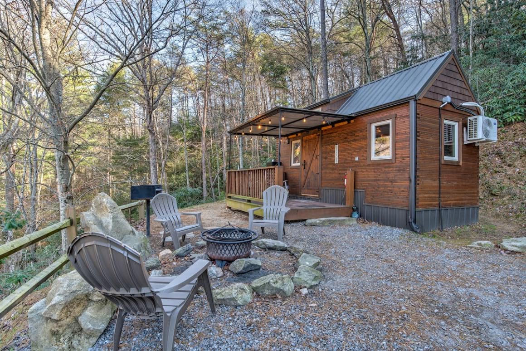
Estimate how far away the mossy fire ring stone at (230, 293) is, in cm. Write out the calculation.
Edges: (213, 298), (252, 292)
Physical size ≈ 36.3 cm
Apparent size = √((252 − 213)² + (298 − 292)²) = 39 px
Focal length ≈ 260 px
Depth = focal length × physical size / apparent size = 260 × 36.3 / 39 = 242.0 cm
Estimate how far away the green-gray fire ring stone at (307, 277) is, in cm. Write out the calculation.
Edges: (292, 277), (322, 277)
Physical size ≈ 31.9 cm
Apparent size = 322 − 292 = 30 px
Depth = focal length × physical size / apparent size = 260 × 31.9 / 30 = 276.5 cm
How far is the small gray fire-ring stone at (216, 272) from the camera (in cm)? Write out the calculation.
Edges: (208, 271), (223, 271)
Physical size ≈ 16.9 cm
Apparent size = 223 − 208 = 15 px
Depth = focal length × physical size / apparent size = 260 × 16.9 / 15 = 292.9 cm
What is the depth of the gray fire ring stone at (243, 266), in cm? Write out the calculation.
Edges: (228, 268), (261, 262)
Physical size ≈ 37.7 cm
Apparent size = √((261 − 228)² + (268 − 262)²) = 34 px
Depth = focal length × physical size / apparent size = 260 × 37.7 / 34 = 288.3 cm
